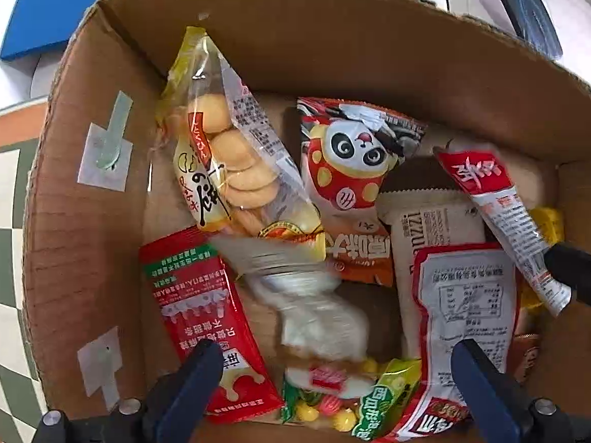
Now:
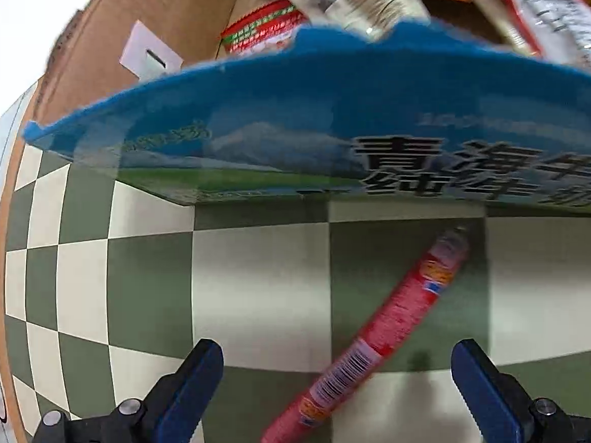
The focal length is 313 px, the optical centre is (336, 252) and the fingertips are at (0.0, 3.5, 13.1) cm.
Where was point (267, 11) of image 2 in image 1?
[183, 243]
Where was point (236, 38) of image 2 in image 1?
[157, 279]
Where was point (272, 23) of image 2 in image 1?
[191, 271]
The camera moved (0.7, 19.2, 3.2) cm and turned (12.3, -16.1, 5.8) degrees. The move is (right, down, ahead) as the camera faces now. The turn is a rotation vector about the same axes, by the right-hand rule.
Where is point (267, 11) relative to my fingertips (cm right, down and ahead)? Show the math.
In image 1: (183, 243)
Lens distortion: too large to triangulate
Depth ≈ 15.7 cm
Right of the camera ≈ -4.5 cm
Down from the camera ≈ -15.9 cm
From the fingertips = (right, down, depth) − fingertips = (-4.5, -15.9, 15.7) − (0.0, 3.5, 13.1) = (-4.5, -19.4, 2.6) cm
If I closed now, would that point be between the fingertips? no
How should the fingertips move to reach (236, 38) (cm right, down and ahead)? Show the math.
In image 1: (157, 279)
Lens distortion: too large to triangulate
Depth ≈ 15.9 cm
Right of the camera ≈ -6.4 cm
Down from the camera ≈ -13.7 cm
From the fingertips = (right, down, depth) − fingertips = (-6.4, -13.7, 15.9) − (0.0, 3.5, 13.1) = (-6.4, -17.2, 2.8) cm
If I closed now, would that point be between the fingertips? no
